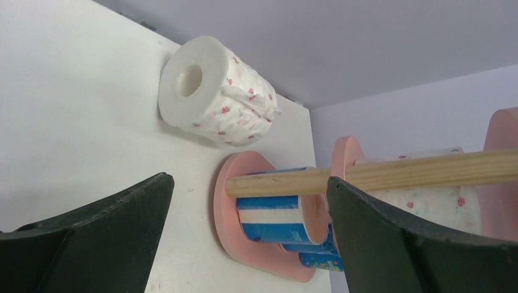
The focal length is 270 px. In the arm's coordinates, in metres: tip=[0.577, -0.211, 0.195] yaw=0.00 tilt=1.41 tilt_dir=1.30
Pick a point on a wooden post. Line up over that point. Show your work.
Wooden post: at (479, 168)
Going straight down, the gripper lands at: (81, 203)
Error right in the image ≈ 0.173 m
Error up in the image ≈ 0.034 m
Image right, in the arm's axes = (cos(yaw), sin(yaw)) = (cos(0.00), sin(0.00)) = (1.000, 0.000)
Image up, in the arm's axes = (-sin(yaw), cos(yaw)) = (0.000, 1.000)
Move = error right × image right + error up × image up = 0.173 × (1.000, 0.000) + 0.034 × (0.000, 1.000) = (0.173, 0.034) m
Goal = tip + move = (0.577, -0.211) + (0.173, 0.034) = (0.750, -0.177) m
Distance to move = √(0.173² + 0.034²) = 0.176 m
Already lined up (within 0.02 m)? 0.176 ≥ 0.02, so no
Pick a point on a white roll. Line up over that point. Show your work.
White roll: at (216, 97)
Going straight down, the gripper lands at: (81, 203)
Error right in the image ≈ 0.059 m
Error up in the image ≈ 0.112 m
Image right, in the arm's axes = (cos(yaw), sin(yaw)) = (cos(0.00), sin(0.00)) = (1.000, 0.000)
Image up, in the arm's axes = (-sin(yaw), cos(yaw)) = (0.000, 1.000)
Move = error right × image right + error up × image up = 0.059 × (1.000, 0.000) + 0.112 × (0.000, 1.000) = (0.059, 0.112) m
Goal = tip + move = (0.577, -0.211) + (0.059, 0.112) = (0.636, -0.099) m
Distance to move = √(0.059² + 0.112²) = 0.127 m
Already lined up (within 0.02 m)? 0.127 ≥ 0.02, so no
